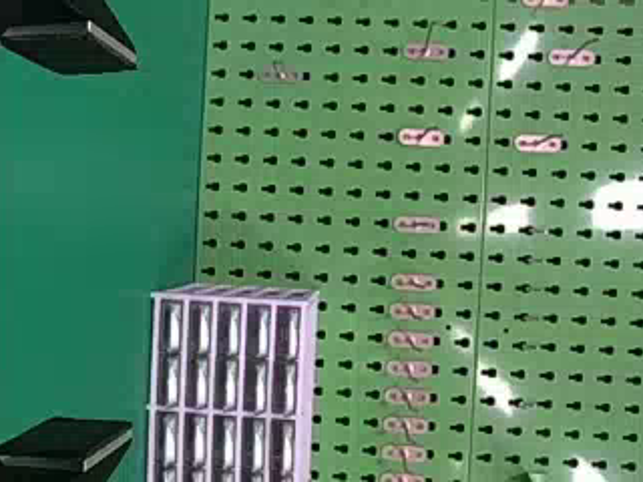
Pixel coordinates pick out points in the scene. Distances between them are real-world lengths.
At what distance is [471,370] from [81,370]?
0.579 metres

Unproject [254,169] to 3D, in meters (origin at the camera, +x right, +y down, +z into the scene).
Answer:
(-0.115, -0.124, 0.767)

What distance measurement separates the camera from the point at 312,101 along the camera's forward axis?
756 millimetres

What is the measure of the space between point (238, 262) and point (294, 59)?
36.7 cm

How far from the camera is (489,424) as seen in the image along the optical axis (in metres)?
0.727

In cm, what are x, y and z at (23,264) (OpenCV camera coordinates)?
(-26.7, 2.1, 40.5)

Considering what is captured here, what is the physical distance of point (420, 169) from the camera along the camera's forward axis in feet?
2.425

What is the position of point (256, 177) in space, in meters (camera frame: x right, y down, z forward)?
(-0.112, -0.110, 0.766)

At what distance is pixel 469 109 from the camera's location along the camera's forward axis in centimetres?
72.9

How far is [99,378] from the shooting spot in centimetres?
52.2

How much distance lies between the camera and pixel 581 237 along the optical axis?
0.708 meters

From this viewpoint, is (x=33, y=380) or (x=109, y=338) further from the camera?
(x=109, y=338)

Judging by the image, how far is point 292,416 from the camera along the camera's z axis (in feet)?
1.983

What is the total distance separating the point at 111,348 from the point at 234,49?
0.530m

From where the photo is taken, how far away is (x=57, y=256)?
44.6 cm

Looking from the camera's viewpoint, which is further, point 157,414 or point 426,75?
point 426,75

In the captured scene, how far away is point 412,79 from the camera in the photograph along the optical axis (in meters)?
0.769

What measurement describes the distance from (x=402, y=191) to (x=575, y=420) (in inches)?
19.49

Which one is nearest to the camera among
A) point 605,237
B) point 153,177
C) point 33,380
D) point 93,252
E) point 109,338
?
point 33,380

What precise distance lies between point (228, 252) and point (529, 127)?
562 millimetres

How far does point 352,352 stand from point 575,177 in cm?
48.6

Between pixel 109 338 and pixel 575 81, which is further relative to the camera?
pixel 575 81

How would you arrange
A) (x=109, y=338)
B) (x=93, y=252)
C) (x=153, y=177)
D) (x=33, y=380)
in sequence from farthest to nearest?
(x=153, y=177)
(x=109, y=338)
(x=93, y=252)
(x=33, y=380)
